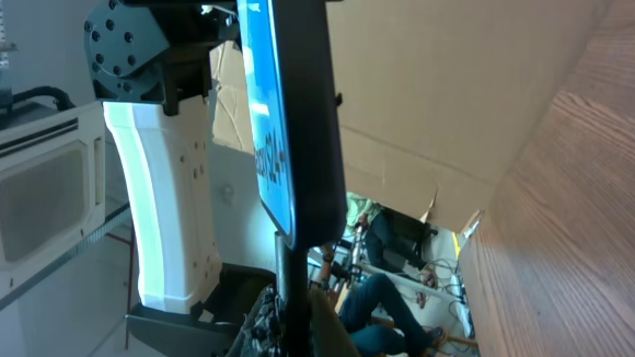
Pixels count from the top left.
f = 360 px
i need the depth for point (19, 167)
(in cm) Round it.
It's about 168 centimeters away.

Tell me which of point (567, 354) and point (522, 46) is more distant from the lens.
The farther one is point (522, 46).

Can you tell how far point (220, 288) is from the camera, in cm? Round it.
I'd say 34 centimeters.

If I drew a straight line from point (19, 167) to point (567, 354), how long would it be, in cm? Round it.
About 218 centimeters, straight-line.

